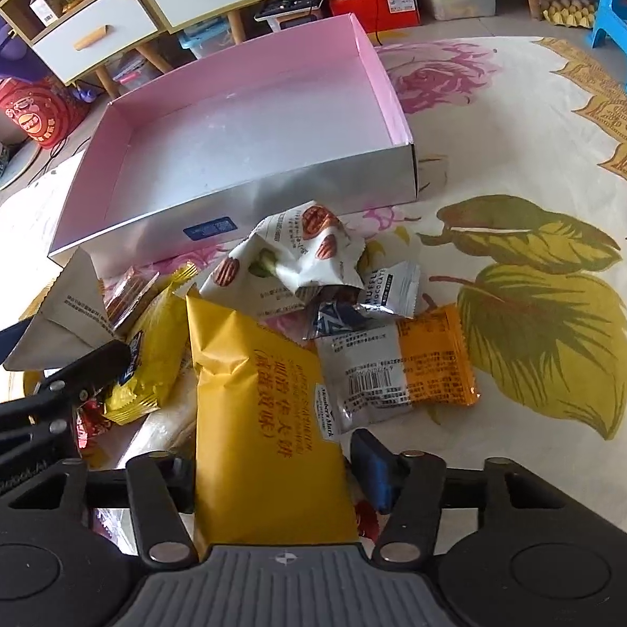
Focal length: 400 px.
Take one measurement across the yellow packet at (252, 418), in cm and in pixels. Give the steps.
True size ≈ 4.6 cm
Edges: (197, 423), (331, 412)
Size in the image = √((331 - 197)² + (423 - 412)²) = 134 px
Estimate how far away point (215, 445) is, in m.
0.109
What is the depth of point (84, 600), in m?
0.040
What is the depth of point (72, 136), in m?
1.119
